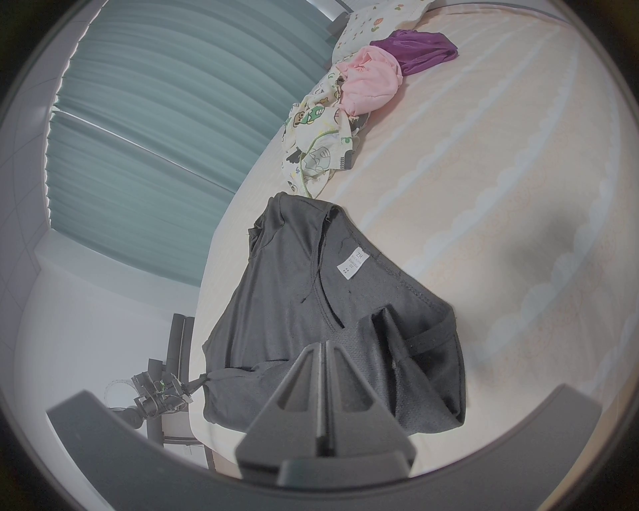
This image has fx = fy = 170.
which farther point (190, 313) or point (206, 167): Point (190, 313)
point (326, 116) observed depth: 21.4 centimetres
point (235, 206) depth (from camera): 94.4 centimetres
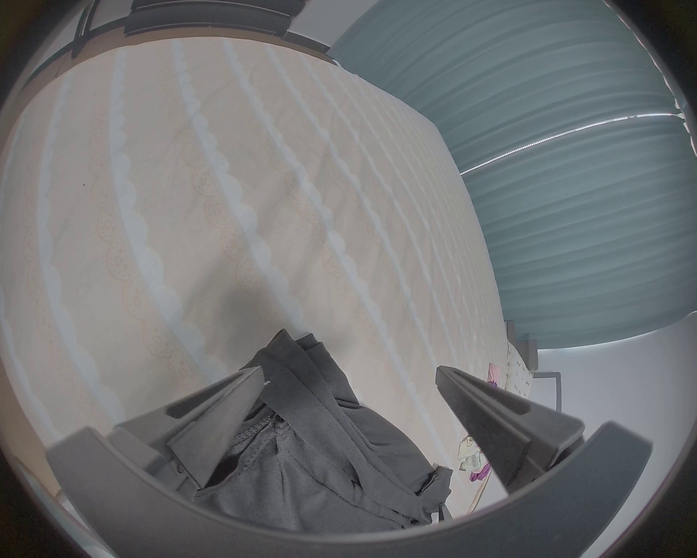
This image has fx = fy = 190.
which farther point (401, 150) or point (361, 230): Point (401, 150)
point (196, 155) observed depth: 11.2 centimetres
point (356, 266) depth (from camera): 21.0 centimetres
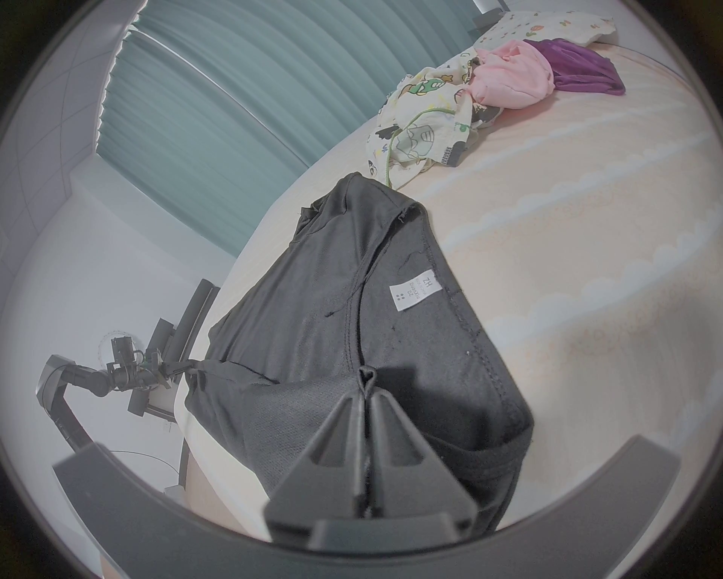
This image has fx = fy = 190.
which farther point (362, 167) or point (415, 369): Point (362, 167)
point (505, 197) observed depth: 11.8 centimetres
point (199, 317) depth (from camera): 171.0 centimetres
